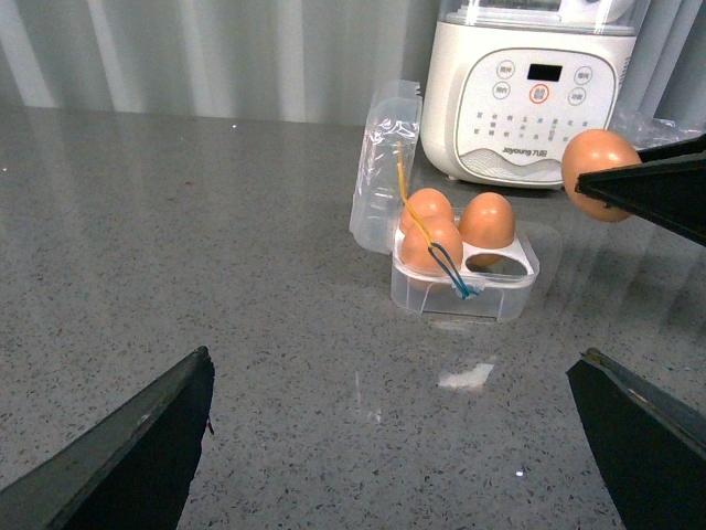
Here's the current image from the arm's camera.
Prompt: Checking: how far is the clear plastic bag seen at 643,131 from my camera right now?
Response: 623 mm.

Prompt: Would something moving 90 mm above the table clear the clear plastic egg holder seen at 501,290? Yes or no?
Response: No.

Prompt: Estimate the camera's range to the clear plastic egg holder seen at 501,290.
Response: 285 mm.

